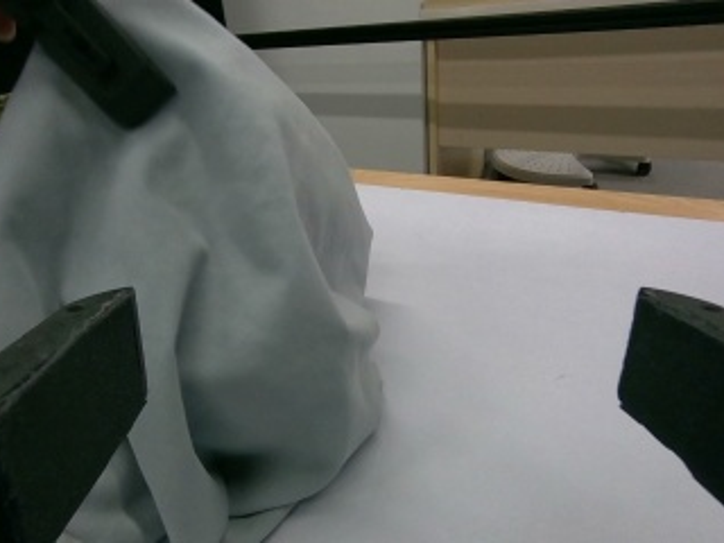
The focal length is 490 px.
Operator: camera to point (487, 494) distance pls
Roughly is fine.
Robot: 21 cm.
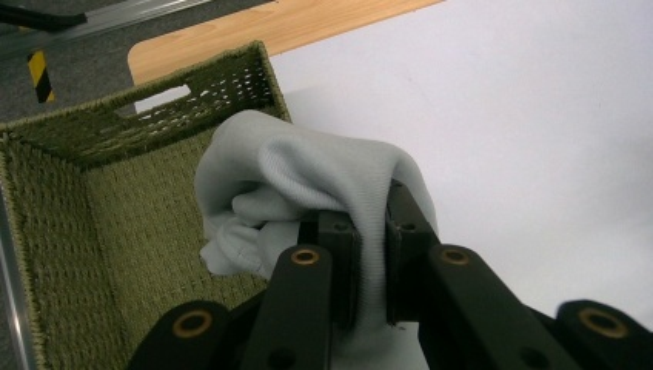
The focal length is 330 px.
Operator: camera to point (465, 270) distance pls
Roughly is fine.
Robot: 7 cm.
